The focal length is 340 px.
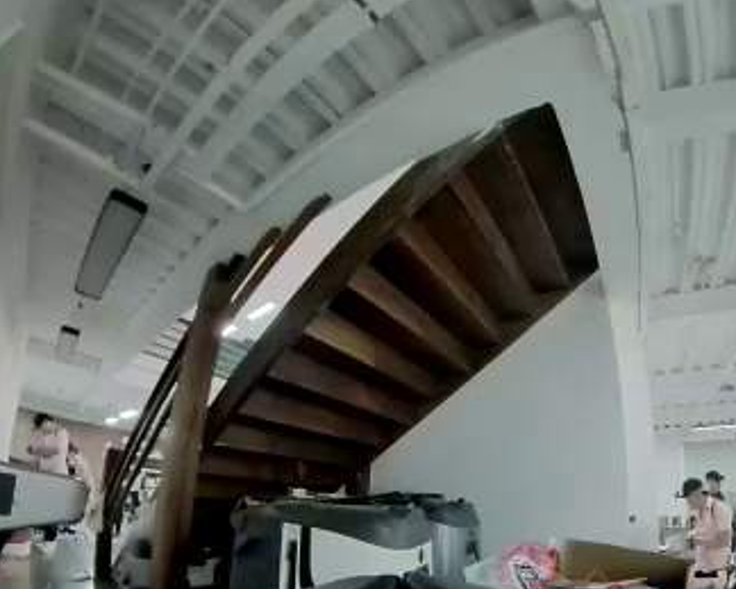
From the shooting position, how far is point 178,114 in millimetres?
1475

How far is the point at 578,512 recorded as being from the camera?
4.863ft

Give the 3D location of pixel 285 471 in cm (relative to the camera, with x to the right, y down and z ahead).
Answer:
(-60.9, 120.1, 215.7)

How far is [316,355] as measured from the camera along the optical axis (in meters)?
1.846

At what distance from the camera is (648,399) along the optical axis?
221.0 centimetres

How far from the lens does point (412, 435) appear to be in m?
2.348

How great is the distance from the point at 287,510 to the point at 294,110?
1737 millimetres

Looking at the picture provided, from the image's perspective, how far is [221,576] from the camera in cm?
169.8

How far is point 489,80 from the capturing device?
1.170 m

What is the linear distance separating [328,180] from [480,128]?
0.705 m

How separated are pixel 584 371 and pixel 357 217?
5.348 ft

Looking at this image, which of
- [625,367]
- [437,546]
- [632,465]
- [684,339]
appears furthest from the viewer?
[684,339]

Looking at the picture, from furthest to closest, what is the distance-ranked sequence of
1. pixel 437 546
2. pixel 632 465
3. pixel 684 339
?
pixel 684 339
pixel 632 465
pixel 437 546

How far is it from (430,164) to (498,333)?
1.246 meters

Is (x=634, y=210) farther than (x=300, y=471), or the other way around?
(x=300, y=471)

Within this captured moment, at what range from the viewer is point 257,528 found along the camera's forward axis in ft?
3.345

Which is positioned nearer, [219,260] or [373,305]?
[373,305]

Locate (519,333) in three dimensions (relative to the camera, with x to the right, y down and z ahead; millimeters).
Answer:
(1017, 228, 2193)

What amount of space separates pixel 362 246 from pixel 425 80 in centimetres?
67.5

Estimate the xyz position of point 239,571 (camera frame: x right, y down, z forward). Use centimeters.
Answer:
(-51.5, 98.3, 97.0)

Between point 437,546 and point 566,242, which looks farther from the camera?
point 566,242

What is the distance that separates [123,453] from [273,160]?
8.896ft

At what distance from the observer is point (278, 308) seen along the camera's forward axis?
179.0 cm
